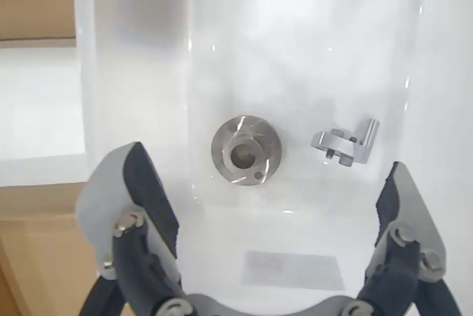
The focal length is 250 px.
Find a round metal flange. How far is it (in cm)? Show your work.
Pixel: (246, 146)
Opposite edges: (221, 125), (271, 175)
Size in pixels = sqrt((271 - 221)^2 + (175 - 125)^2) = 71 px
Real size: about 5.4 cm
Distance from the camera = focal length * real size / size in pixels = 250 * 5.4 / 71 = 19.0 cm
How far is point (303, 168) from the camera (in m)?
0.206
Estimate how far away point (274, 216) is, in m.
0.216
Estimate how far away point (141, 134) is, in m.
0.154
